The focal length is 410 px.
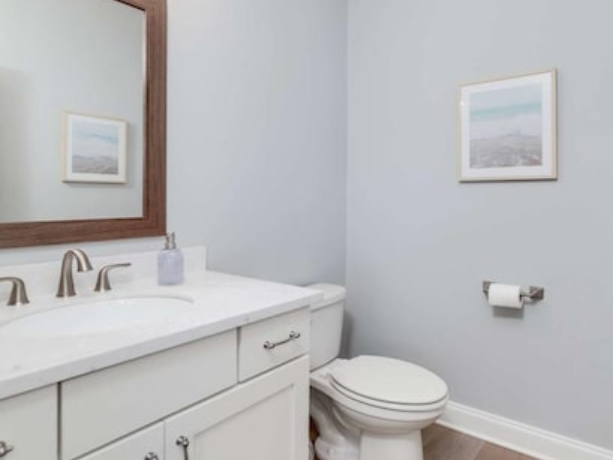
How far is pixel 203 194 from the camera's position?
161 centimetres

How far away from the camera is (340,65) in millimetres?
2321

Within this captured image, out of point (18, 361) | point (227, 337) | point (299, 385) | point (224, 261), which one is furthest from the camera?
point (224, 261)

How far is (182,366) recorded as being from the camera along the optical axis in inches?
35.4

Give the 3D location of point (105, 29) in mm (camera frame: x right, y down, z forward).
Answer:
(-658, -657, 1312)

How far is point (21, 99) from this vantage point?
114 centimetres

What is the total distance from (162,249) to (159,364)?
0.67 m

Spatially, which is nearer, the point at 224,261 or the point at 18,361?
the point at 18,361

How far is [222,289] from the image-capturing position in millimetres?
1279

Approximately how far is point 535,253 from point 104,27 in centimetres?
192

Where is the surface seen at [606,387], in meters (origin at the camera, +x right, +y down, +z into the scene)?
(1.22, 0.64, 1.71)

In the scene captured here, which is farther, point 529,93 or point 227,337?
point 529,93

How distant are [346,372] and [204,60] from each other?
4.55 feet

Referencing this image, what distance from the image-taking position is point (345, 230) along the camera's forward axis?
2.41 metres

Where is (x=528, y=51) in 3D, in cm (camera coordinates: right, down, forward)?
(98, -79, 182)

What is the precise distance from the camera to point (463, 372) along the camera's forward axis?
2044 millimetres

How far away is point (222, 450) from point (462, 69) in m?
1.89

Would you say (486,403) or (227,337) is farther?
(486,403)

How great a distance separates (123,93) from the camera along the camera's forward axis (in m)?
1.36

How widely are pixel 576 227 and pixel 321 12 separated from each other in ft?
5.26

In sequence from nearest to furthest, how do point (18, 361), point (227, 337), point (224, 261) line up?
point (18, 361), point (227, 337), point (224, 261)

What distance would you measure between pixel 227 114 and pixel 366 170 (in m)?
0.94

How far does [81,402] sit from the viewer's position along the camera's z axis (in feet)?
2.40
